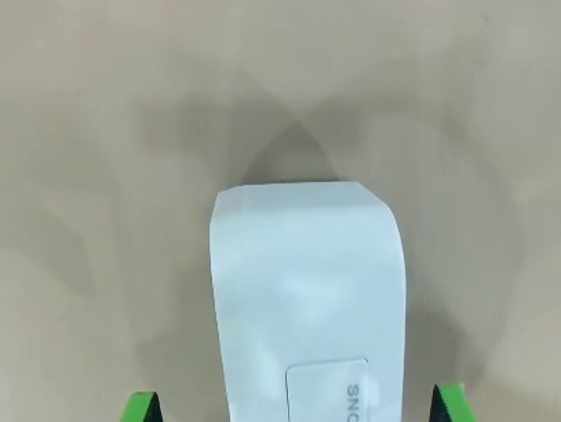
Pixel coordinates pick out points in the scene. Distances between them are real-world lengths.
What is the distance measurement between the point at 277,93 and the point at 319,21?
3.0 cm

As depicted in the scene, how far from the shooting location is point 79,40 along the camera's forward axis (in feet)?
0.557

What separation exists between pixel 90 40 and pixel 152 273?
0.092 meters

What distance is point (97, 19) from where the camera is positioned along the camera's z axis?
0.168 m

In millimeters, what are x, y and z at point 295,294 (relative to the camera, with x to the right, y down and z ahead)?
(4, 20, 117)

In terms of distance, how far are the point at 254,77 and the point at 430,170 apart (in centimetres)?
7.4

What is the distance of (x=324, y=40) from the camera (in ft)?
0.568

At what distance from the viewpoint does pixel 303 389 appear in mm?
122

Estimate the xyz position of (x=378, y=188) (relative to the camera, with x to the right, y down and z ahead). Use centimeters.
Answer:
(3.6, -0.9, 18.5)

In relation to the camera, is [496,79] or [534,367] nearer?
[496,79]

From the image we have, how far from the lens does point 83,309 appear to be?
7.55 inches

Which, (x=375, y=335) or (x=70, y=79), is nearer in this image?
(x=375, y=335)

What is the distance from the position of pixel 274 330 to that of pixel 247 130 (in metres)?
0.084

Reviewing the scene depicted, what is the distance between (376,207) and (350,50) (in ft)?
0.238

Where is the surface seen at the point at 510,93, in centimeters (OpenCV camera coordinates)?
(8.9, -4.7, 17.9)

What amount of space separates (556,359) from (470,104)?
12.6cm

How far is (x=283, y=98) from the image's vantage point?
17.7 cm

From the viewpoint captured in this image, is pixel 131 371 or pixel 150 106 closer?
pixel 150 106

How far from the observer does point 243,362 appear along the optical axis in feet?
0.395

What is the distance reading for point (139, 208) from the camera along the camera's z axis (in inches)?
7.25

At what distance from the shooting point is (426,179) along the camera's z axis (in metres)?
0.185

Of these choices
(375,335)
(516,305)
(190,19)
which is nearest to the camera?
(375,335)

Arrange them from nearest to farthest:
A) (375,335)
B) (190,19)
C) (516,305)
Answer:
(375,335) → (190,19) → (516,305)
